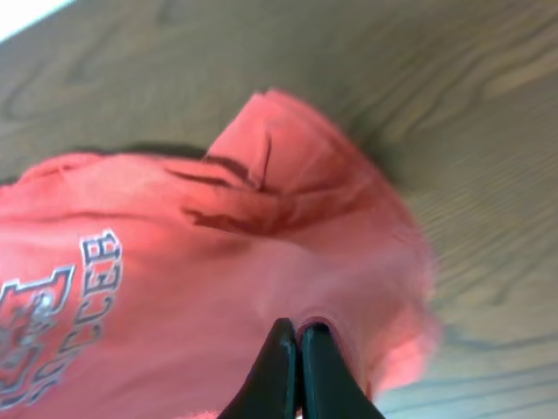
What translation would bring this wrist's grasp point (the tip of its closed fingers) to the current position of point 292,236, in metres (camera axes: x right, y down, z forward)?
(0.009, -0.007, 0.281)

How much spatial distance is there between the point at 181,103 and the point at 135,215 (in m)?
0.14

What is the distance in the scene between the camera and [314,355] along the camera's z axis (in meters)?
0.07

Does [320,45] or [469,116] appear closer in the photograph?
[469,116]

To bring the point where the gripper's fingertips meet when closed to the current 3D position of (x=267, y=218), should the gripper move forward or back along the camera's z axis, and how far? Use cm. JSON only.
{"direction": "forward", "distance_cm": 29.3}

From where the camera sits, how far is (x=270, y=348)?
75 mm

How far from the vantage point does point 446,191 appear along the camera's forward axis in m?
0.35

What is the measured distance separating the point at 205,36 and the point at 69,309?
0.34m

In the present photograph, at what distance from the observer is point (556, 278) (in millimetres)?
319

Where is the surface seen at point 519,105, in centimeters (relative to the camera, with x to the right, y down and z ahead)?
(22.7, -9.8, 34.2)

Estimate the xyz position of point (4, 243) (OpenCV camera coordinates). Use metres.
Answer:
(-0.325, 0.041, 0.458)

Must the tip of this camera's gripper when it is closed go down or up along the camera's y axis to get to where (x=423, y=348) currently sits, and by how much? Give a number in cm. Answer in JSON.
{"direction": "down", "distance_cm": 9.4}

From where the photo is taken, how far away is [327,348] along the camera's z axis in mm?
74

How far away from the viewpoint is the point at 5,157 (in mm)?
491

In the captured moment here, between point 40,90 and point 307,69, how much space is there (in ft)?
1.13

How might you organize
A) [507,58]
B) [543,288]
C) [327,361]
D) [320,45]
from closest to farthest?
1. [327,361]
2. [543,288]
3. [507,58]
4. [320,45]

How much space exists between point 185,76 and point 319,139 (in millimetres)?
177

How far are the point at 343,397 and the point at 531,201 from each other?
35.3 cm

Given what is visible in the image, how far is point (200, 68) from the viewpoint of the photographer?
43.3 centimetres

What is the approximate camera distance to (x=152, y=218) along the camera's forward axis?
419mm

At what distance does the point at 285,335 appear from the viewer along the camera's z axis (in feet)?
0.27

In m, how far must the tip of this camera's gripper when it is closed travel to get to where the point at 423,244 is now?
0.29

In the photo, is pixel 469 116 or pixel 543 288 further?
pixel 469 116

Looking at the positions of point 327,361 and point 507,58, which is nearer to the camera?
point 327,361

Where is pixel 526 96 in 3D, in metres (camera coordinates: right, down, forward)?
(0.233, -0.107, 0.342)

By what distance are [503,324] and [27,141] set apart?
1.877 ft

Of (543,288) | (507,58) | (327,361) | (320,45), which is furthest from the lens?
(320,45)
